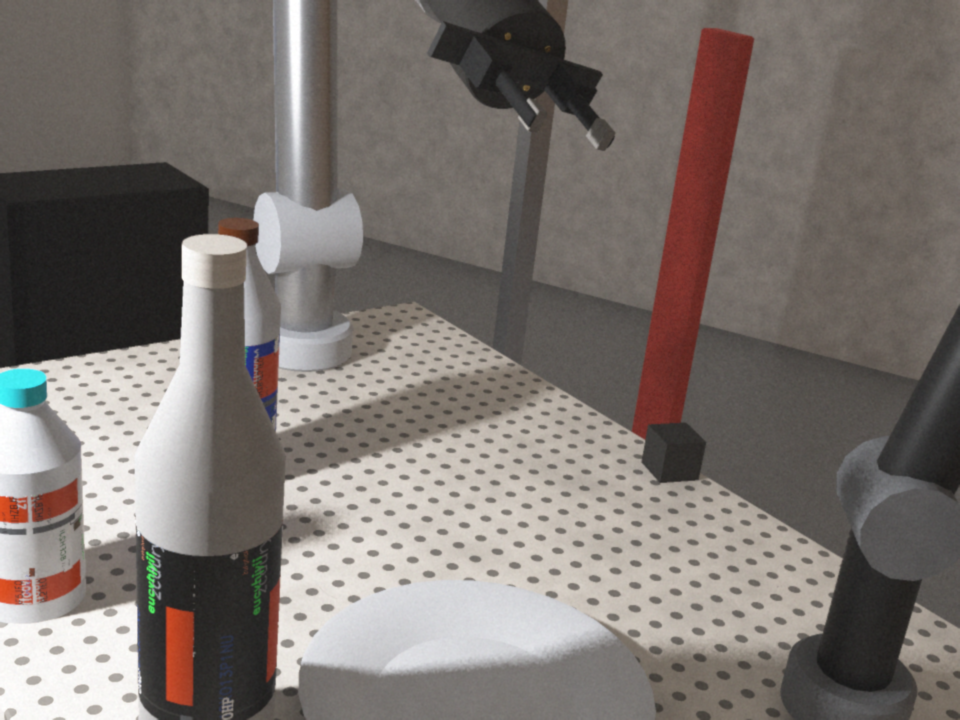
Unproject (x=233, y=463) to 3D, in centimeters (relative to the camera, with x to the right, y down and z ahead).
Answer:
(-12.1, 5.1, 57.6)

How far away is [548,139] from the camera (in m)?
2.24

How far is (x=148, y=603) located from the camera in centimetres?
60.8

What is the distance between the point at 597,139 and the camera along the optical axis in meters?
0.75

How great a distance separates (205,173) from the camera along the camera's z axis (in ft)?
15.86

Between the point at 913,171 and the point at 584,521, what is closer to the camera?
the point at 584,521

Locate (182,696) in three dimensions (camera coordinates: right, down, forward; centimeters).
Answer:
(-15.7, 17.8, 62.0)

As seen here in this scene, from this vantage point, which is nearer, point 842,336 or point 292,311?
point 292,311

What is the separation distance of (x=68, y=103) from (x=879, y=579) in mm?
4456

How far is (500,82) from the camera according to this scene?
746 mm

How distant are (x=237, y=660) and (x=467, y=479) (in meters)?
0.40

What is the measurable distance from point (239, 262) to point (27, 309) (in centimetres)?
226.1

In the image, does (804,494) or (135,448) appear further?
(804,494)

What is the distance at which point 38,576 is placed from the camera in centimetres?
74.6

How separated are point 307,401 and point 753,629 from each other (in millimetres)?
469

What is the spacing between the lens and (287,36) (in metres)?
1.07

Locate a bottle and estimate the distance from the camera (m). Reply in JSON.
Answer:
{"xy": [209, 514], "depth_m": 0.576}

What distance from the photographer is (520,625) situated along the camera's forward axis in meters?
0.80
